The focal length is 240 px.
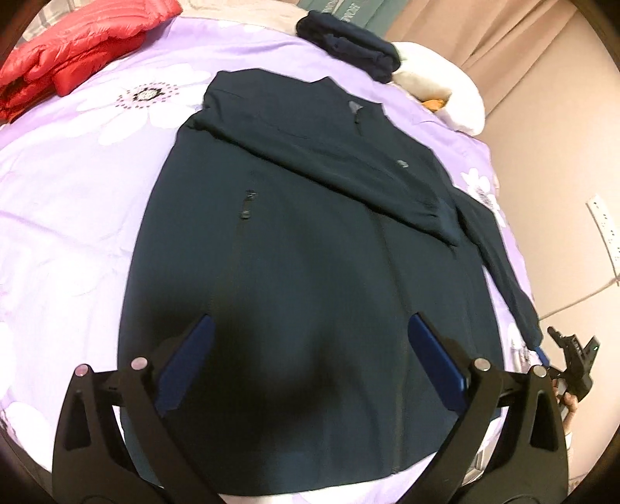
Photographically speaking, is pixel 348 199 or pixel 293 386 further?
pixel 348 199

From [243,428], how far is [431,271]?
293mm

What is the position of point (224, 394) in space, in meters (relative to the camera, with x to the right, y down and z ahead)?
(-0.062, 0.106, 0.139)

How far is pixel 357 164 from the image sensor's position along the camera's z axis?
12.22 inches

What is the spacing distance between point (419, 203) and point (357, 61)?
460 millimetres

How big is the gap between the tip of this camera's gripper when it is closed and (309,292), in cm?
7.9

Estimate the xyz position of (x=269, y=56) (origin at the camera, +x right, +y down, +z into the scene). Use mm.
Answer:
(-99, -450, 428)

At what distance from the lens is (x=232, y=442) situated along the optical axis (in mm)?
121

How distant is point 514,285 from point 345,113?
561mm

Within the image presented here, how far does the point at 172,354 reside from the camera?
0.070 m

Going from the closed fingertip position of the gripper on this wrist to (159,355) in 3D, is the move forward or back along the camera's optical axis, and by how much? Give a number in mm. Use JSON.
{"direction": "back", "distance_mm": 62}

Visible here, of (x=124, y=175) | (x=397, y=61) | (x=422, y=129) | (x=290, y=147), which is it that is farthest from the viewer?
(x=422, y=129)

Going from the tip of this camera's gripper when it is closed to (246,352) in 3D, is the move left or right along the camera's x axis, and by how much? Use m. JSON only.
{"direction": "left", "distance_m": 0.048}

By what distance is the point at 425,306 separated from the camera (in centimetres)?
26.2

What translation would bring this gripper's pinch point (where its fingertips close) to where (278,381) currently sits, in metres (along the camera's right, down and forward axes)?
(-0.025, 0.068, 0.030)

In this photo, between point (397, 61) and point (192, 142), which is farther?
point (397, 61)

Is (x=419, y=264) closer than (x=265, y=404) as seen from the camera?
No

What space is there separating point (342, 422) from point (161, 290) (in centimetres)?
18.2

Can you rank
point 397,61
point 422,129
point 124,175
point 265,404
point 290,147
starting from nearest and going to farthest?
point 265,404 < point 124,175 < point 290,147 < point 397,61 < point 422,129

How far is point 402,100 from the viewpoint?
0.574 meters

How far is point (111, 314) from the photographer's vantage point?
0.132 meters

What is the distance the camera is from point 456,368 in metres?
0.064

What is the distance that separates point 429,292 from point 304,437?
22.7 centimetres

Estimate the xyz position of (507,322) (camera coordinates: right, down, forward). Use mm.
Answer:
(431, 167, 371)

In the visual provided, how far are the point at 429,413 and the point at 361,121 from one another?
0.517 meters

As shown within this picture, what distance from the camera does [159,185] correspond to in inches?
7.52

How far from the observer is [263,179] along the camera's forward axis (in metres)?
0.251
